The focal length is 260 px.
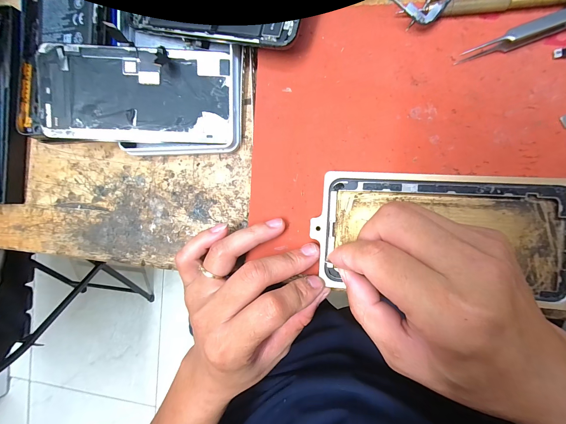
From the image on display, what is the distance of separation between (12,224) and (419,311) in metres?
0.343

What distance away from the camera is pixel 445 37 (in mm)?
182

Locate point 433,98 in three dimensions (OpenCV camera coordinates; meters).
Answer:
(0.108, -0.082, 0.184)

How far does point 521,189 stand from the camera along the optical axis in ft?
0.555

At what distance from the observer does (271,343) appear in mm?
189

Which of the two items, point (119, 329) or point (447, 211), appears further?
point (119, 329)

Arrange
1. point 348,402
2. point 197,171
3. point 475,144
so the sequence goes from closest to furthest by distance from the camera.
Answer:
point 475,144 → point 197,171 → point 348,402

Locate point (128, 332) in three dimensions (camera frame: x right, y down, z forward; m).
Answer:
(-0.616, 0.483, 1.019)

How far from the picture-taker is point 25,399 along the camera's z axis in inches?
42.04

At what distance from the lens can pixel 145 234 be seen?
0.222 metres

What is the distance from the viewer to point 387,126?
0.619ft

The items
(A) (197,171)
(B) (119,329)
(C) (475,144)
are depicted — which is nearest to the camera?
(C) (475,144)

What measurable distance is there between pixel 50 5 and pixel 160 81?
11.2 cm

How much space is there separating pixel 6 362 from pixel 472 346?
0.830 meters

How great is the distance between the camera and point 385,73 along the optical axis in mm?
188

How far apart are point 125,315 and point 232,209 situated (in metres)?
1.092

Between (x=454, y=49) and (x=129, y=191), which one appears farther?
(x=129, y=191)

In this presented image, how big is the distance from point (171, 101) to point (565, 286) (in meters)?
0.304

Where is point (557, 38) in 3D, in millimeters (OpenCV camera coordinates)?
(183, -116, 170)

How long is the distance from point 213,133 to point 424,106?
0.523ft

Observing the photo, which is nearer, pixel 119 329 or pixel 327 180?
pixel 327 180

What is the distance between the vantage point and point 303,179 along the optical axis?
0.650 ft

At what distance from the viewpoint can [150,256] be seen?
0.731ft
